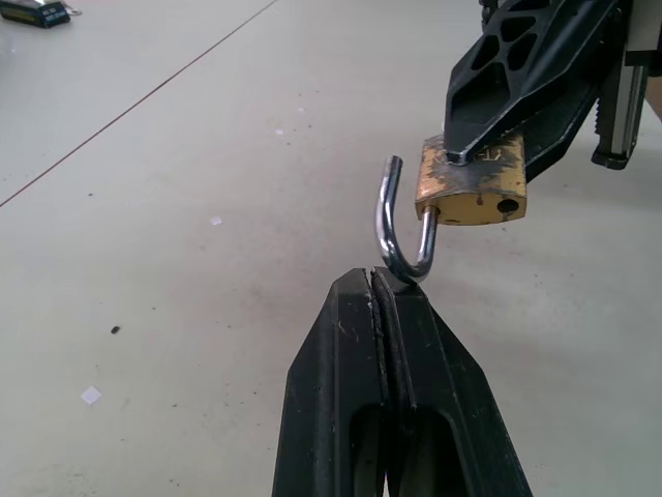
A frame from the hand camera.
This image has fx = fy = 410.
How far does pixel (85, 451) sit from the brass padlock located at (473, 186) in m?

Roughly 0.135 m

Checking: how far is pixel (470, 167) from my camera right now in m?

Roughly 0.092 m

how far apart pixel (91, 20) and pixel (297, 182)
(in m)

Roughly 0.293 m

